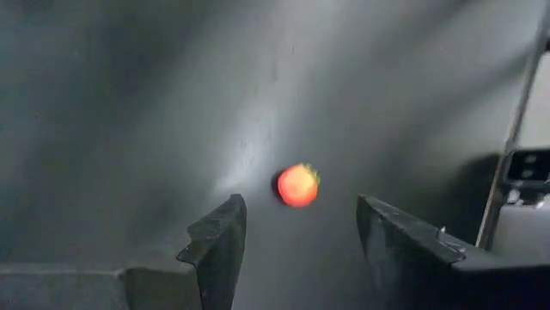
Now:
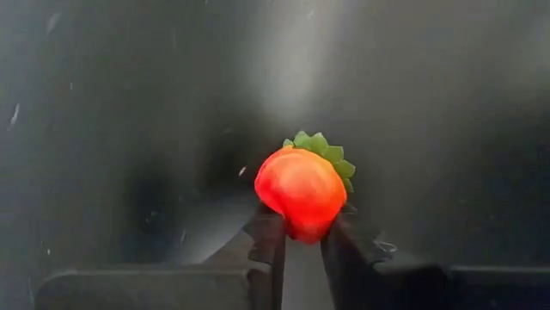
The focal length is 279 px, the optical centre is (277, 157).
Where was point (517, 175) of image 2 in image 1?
[397, 187]
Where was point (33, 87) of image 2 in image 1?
[189, 101]
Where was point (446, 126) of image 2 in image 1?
[366, 157]
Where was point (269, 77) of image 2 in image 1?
[291, 119]
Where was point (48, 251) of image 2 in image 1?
[173, 180]
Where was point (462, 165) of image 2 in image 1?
[372, 177]
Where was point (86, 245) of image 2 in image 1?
[192, 181]
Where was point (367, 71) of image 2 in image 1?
[333, 125]
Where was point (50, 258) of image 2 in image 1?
[173, 184]
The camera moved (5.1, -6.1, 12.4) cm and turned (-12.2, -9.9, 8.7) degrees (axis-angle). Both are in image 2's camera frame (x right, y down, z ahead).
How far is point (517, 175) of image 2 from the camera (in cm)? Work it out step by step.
In image 1: (397, 187)
Lens distortion: small
Without the rotation = (397, 187) rotated by (12.2, 9.9, -8.7) degrees = (459, 103)
Parallax in y = 103 - 175 = -72 px
Pixels from centre = 103 - 157 = -54 px
Depth = (focal length × move down - pixels from centre × move ahead) / parallax = (279 × (-6.1) - (-54) × 12.4) / (-72) = (-1701.9 - (-669.6)) / (-72) = -1032.3 / (-72) = 14.3 cm
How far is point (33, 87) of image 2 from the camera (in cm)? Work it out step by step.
In image 1: (189, 101)
Lens distortion: small
Without the rotation = (189, 101) rotated by (12.2, 9.9, -8.7) degrees = (224, 50)
Parallax in x = 224 - 33 = 191 px
Pixels from centre = 224 - 277 = -53 px
Depth = (focal length × move right - pixels from centre × move ahead) / parallax = (279 × 5.1 - (-53) × 12.4) / 191 = (1422.9 - (-657.2)) / 191 = 2080.1 / 191 = 10.9 cm
